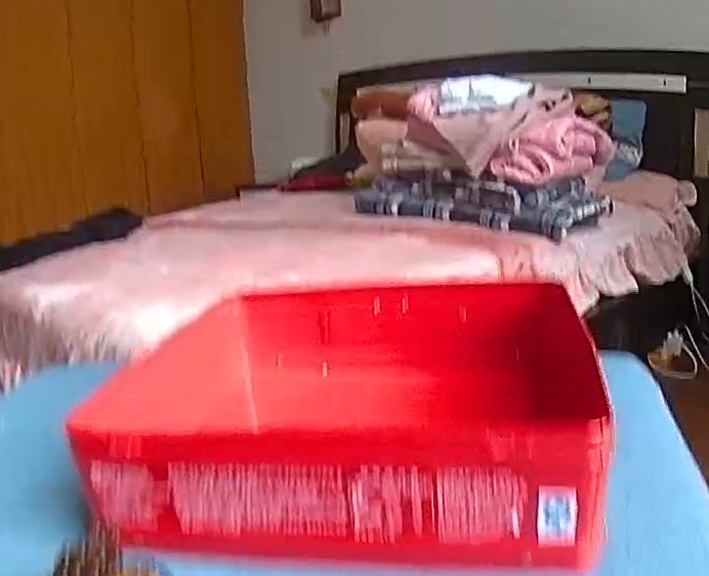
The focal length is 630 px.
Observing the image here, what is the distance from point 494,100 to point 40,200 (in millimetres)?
2565

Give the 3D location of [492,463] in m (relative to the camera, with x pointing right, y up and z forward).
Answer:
(0.051, -0.065, 0.224)

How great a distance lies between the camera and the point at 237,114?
153.42 inches

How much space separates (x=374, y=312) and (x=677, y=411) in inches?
51.26

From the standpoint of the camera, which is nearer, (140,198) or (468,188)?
(468,188)

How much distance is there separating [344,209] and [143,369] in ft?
5.039

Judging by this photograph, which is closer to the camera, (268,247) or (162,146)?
(268,247)

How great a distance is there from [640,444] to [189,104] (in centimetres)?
372.1

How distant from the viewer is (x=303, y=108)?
358.5 centimetres

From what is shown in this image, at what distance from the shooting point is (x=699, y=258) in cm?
183.2

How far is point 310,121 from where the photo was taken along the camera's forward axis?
3564mm

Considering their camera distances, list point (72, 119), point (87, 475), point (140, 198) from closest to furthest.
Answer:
point (87, 475) < point (72, 119) < point (140, 198)

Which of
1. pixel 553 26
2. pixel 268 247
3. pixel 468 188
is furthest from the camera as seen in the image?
pixel 553 26

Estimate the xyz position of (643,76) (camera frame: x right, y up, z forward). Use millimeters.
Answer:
(1055, 877, 2160)

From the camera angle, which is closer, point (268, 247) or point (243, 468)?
point (243, 468)

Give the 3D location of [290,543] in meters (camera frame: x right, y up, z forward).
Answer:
(-0.029, -0.108, 0.252)

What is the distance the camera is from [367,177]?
8.340ft

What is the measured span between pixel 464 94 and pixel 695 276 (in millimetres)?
1012

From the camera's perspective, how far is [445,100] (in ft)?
4.851

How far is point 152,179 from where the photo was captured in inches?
139.11

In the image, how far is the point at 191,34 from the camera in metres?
3.564

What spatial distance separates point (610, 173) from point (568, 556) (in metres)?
2.028

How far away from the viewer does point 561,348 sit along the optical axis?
1.249 ft
